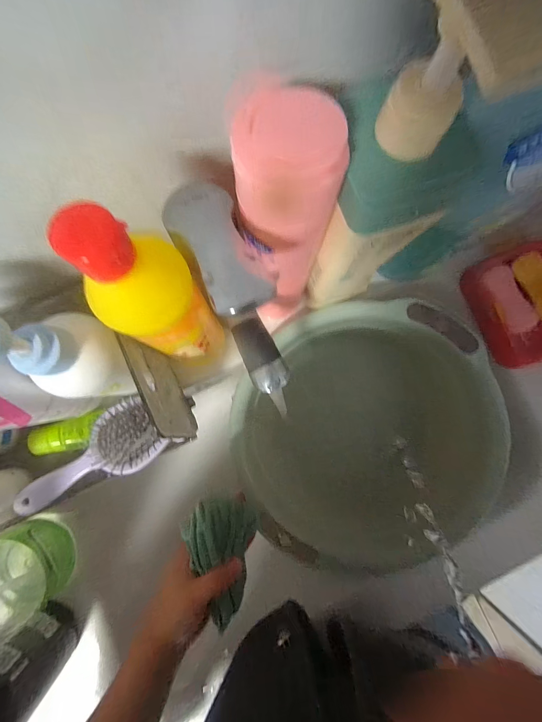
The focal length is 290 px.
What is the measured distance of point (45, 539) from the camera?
0.969ft

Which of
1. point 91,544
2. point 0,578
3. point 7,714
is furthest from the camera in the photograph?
point 91,544

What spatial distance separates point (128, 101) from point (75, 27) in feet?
0.209

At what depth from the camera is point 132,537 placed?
0.386m

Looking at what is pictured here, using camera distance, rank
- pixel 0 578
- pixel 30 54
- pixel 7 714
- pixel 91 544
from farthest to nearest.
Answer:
pixel 91 544
pixel 0 578
pixel 30 54
pixel 7 714

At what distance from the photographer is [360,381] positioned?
17.34 inches

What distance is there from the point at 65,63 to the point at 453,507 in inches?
24.87

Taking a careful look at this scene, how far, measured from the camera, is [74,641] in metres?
0.311

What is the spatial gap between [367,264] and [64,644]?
47.7 centimetres

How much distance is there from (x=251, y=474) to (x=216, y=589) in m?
0.119

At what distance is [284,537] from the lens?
0.346 meters

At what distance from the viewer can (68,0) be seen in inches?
10.71

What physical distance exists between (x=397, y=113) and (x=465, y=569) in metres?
0.442

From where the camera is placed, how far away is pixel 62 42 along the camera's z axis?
0.282 meters

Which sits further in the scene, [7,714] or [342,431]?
[342,431]

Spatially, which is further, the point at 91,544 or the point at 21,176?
the point at 91,544

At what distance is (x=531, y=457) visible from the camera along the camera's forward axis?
364 mm

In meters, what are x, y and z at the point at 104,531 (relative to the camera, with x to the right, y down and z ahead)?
(-0.209, 0.214, 0.370)

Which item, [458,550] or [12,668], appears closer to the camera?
[12,668]

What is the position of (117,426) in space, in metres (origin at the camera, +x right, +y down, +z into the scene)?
(-0.159, 0.068, 0.307)

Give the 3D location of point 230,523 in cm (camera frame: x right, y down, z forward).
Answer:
(-3.7, 15.0, 27.1)

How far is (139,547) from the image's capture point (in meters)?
0.385

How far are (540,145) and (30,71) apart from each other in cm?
42.5
